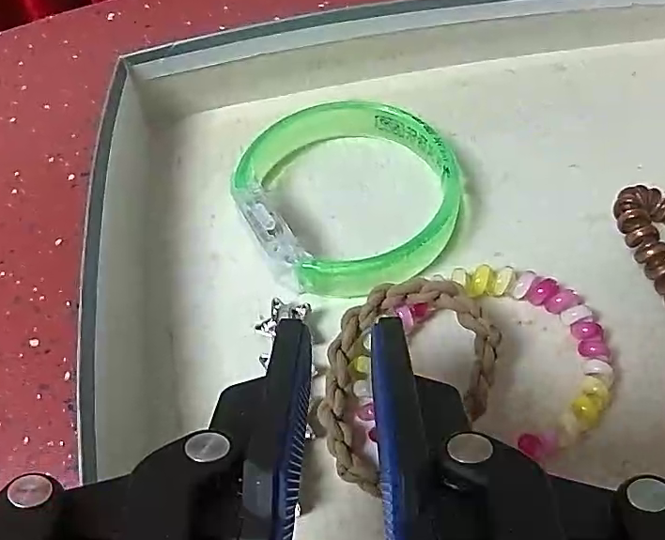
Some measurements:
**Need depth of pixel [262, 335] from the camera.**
Roughly 17.4 centimeters.

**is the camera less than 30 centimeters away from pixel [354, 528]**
Yep.

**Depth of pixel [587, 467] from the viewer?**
Roughly 14.2 centimeters.

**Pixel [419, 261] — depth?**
Roughly 17.4 centimeters.

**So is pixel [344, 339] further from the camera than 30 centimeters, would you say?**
Nope.

